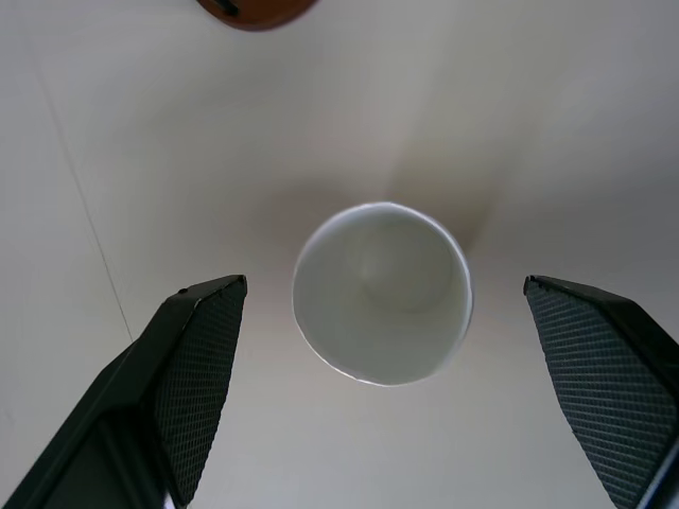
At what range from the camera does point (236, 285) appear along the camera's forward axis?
95 millimetres

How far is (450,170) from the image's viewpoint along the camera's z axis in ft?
0.772

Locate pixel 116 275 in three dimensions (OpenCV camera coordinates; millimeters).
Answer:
(-176, 14, 323)

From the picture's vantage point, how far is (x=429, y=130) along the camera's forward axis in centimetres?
23.6

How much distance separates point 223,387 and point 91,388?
0.099 ft

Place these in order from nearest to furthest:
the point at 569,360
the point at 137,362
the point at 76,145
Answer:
1. the point at 137,362
2. the point at 569,360
3. the point at 76,145

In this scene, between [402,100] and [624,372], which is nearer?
[624,372]

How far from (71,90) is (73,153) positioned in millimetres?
45

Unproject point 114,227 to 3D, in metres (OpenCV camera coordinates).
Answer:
(-0.173, -0.023, 0.314)

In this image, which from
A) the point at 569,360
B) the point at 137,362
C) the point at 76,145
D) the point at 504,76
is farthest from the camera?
the point at 76,145

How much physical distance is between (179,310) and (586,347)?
0.075 metres

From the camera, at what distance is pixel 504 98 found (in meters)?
0.223

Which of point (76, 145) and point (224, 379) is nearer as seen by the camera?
point (224, 379)

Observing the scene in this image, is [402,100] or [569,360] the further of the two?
[402,100]

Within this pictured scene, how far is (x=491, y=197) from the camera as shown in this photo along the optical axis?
0.230 meters

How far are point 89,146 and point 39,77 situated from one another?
63mm

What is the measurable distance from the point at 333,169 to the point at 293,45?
7.9 cm

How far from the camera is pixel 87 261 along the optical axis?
1.078 ft

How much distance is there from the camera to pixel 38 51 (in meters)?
0.298

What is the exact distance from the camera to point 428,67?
9.10 inches

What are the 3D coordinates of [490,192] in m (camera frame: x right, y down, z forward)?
(0.083, -0.036, 0.230)

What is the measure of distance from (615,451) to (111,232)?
0.335 m

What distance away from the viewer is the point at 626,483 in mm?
68
